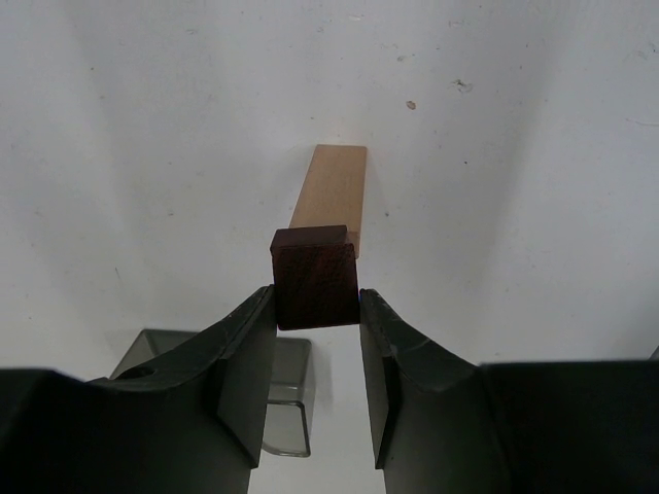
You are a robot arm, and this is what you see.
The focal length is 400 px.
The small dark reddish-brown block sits 0.012 m from the gripper's fingertips.
